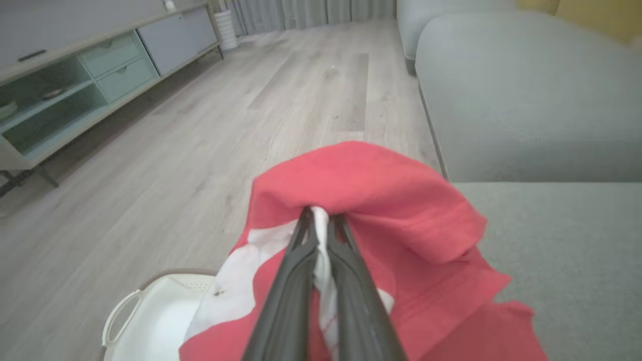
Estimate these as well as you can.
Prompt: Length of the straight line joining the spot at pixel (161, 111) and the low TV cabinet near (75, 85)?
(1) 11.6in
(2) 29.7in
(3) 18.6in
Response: 3

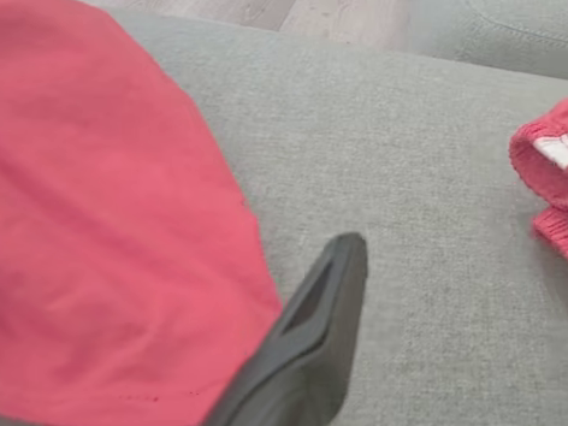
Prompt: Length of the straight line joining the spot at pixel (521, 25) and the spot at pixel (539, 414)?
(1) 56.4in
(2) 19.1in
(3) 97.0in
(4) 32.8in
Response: 2

